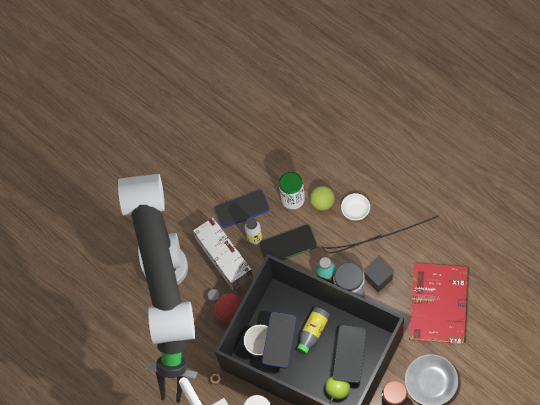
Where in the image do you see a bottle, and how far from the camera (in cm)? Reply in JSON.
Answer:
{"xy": [253, 231], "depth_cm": 390.8}

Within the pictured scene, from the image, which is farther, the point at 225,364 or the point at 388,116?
the point at 388,116

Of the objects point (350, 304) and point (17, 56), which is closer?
point (350, 304)

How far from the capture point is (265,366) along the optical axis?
3851 millimetres

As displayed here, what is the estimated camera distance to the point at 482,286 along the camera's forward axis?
153.41 inches

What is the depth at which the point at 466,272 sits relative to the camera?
389.8 centimetres

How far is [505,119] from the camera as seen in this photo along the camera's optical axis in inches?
160.62

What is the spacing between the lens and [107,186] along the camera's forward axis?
408.6 cm

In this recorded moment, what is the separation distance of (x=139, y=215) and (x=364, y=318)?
0.712 m

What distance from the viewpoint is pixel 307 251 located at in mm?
3968

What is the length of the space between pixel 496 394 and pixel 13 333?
52.08 inches

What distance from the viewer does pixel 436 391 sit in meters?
3.792

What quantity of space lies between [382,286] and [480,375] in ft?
1.169

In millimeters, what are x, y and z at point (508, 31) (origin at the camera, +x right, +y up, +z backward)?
(698, 500, -4185)

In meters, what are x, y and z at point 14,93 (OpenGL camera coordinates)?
(-0.754, 0.323, -4.222)

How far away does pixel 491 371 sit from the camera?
12.485ft

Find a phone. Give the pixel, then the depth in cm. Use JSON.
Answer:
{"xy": [349, 353], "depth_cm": 377.3}

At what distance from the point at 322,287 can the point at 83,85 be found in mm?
989
